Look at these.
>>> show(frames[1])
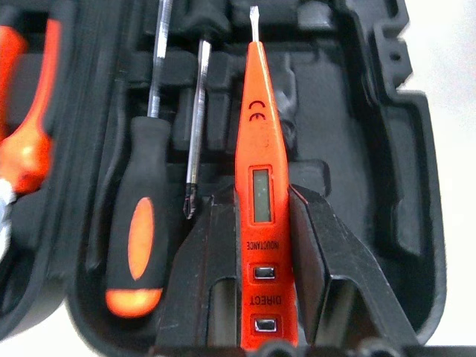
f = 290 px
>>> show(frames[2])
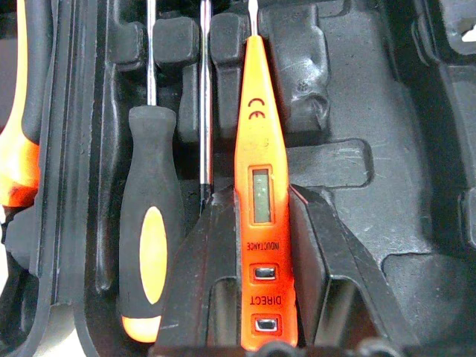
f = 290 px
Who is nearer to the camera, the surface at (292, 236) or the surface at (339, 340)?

the surface at (339, 340)

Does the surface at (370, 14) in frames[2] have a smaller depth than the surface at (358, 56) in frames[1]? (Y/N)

Y

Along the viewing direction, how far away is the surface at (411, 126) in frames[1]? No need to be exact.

about 11 centimetres

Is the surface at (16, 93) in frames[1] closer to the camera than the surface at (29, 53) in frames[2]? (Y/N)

N

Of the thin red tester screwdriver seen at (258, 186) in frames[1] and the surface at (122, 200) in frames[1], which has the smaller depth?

the thin red tester screwdriver seen at (258, 186) in frames[1]

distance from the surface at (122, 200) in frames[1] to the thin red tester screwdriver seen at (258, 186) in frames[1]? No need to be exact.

about 5 centimetres

